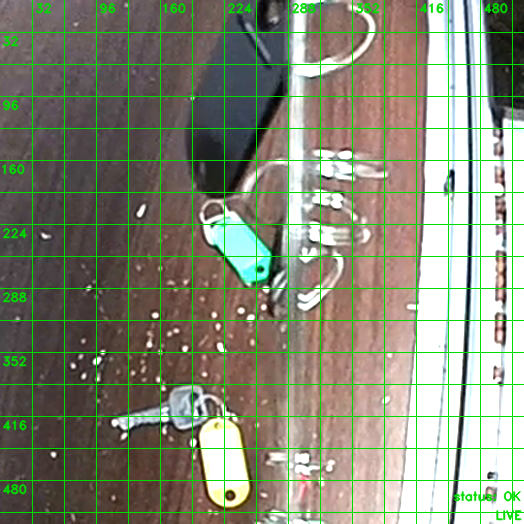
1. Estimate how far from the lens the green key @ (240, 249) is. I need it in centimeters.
37.1 cm
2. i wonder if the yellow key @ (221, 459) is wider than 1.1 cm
Yes
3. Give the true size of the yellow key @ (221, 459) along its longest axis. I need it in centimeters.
5.1 cm
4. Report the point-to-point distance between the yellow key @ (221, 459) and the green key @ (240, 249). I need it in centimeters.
12.7 cm
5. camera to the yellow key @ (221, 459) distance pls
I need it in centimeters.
32.5 cm
